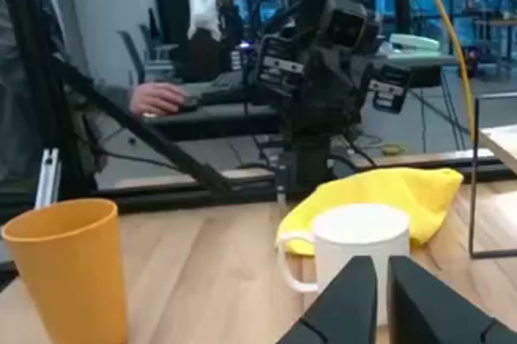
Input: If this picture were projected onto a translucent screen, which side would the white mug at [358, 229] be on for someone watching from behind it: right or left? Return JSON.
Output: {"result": "left"}
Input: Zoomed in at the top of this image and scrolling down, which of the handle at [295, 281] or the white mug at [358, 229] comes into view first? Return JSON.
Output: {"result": "the white mug"}
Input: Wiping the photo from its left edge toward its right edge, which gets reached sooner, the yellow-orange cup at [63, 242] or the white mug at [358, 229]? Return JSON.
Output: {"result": "the yellow-orange cup"}
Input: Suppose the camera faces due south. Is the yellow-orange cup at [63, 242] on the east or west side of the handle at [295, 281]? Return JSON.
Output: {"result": "east"}
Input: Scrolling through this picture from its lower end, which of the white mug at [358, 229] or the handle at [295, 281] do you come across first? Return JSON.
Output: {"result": "the handle"}
